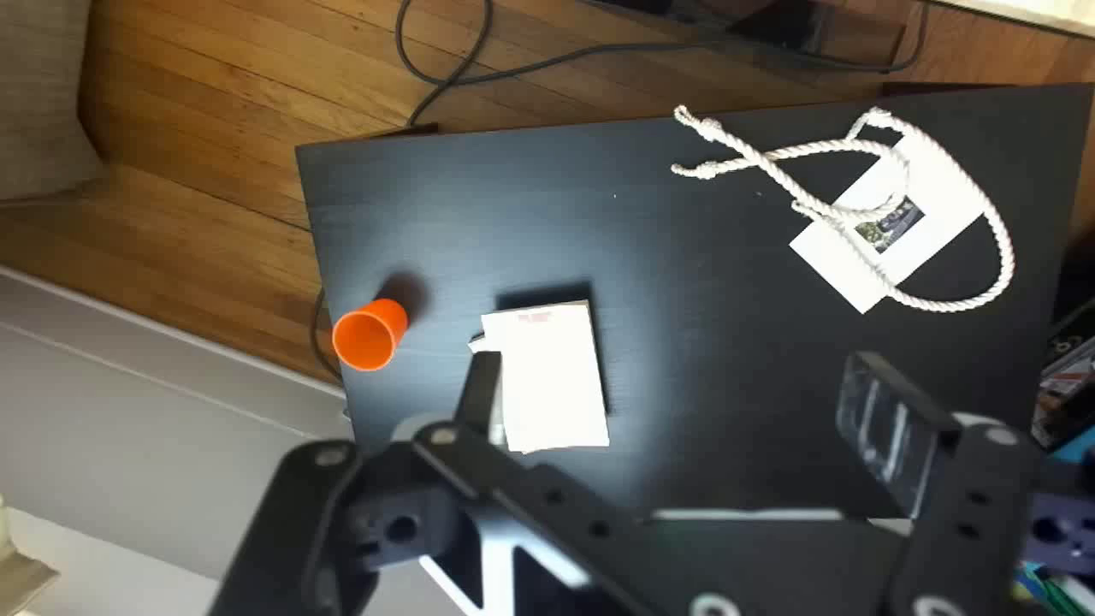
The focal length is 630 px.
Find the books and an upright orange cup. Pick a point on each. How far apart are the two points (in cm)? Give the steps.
Books: pixel (552, 381), depth ≈ 82.8 cm
Upright orange cup: pixel (368, 336), depth ≈ 81.9 cm
Difference across the image ≈ 24.7 cm
Depth difference = 82.8 − 81.9 = 0.9 cm
Distance = √(difference across the image² + depth difference²) = √(24.7² + 0.9²) = 24.7 cm
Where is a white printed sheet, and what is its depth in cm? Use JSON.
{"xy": [937, 184], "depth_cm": 70.6}
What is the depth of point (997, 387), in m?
0.778
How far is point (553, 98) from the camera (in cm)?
116.5
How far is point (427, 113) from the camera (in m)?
1.213
